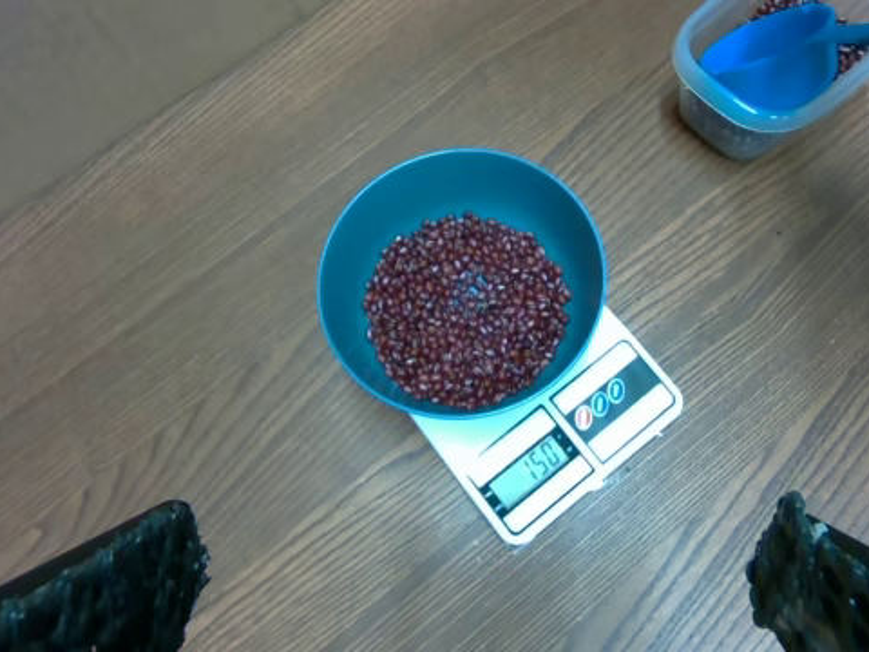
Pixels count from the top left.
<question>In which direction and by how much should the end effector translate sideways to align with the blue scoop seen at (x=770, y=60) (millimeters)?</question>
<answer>Right 196 mm.</answer>
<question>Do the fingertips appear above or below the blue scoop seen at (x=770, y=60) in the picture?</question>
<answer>Below.</answer>
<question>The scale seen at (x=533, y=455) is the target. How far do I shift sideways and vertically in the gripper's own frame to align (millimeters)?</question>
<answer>Right 29 mm, down 174 mm.</answer>
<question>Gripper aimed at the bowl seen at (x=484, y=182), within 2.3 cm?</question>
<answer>Yes.</answer>
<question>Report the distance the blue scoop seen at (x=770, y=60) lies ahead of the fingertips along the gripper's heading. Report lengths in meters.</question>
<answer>0.379 m.</answer>
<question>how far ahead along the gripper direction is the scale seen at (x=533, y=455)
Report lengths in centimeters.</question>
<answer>24.0 cm.</answer>
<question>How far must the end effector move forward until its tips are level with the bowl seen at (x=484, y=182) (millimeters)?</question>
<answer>318 mm.</answer>
